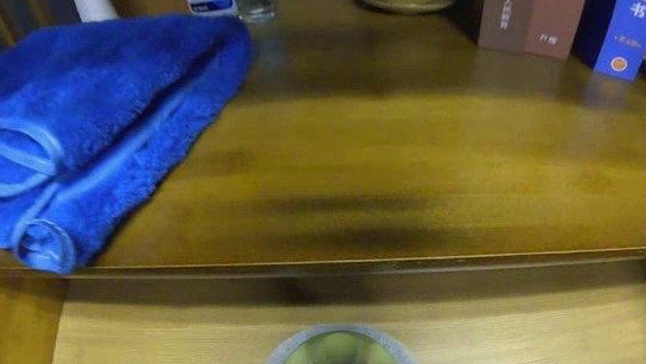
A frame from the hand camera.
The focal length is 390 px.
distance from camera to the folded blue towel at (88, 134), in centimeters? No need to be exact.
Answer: 14 centimeters.
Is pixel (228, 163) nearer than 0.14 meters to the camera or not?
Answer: No.
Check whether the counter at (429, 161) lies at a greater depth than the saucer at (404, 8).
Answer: No.
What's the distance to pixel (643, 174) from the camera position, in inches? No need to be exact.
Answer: 6 inches.
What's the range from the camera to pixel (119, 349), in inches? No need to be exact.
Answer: 9 inches.
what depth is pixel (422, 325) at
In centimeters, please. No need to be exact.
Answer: 21 centimeters.
